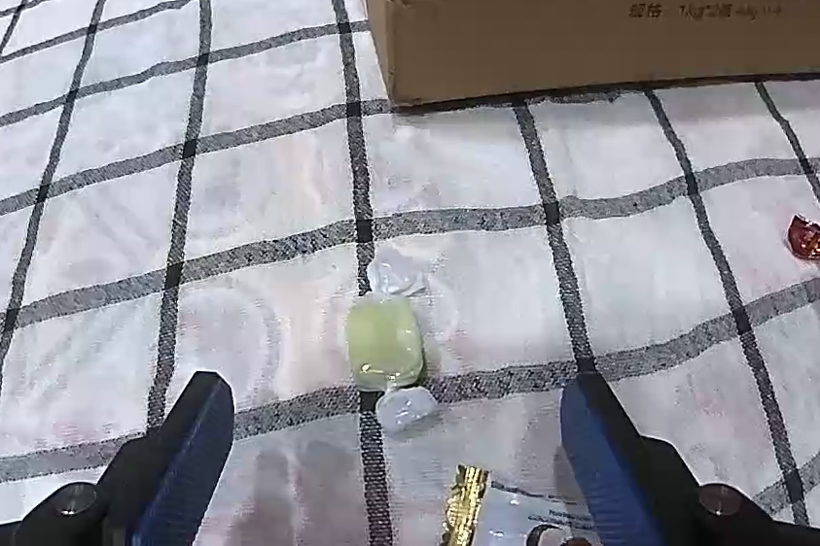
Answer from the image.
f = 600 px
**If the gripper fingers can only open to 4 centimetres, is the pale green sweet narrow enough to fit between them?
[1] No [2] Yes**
2

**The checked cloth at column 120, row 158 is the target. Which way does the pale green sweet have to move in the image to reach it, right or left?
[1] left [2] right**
1

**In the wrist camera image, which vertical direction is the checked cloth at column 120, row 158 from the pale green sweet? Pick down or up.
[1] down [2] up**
2

